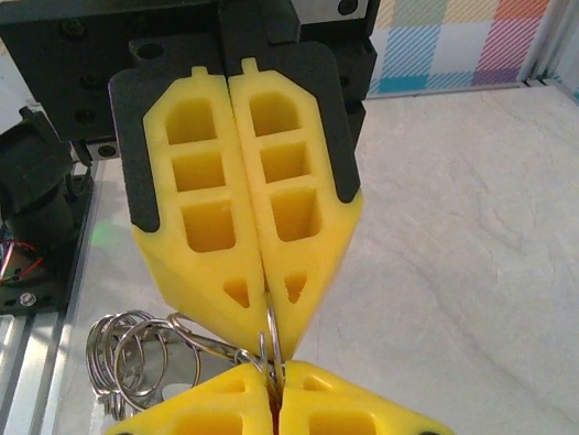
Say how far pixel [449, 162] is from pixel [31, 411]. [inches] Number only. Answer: 21.1
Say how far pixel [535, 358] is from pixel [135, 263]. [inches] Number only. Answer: 15.4
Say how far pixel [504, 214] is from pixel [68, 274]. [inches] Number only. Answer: 19.1
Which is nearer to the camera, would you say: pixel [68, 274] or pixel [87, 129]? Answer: pixel [87, 129]
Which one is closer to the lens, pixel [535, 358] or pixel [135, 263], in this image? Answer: pixel [535, 358]
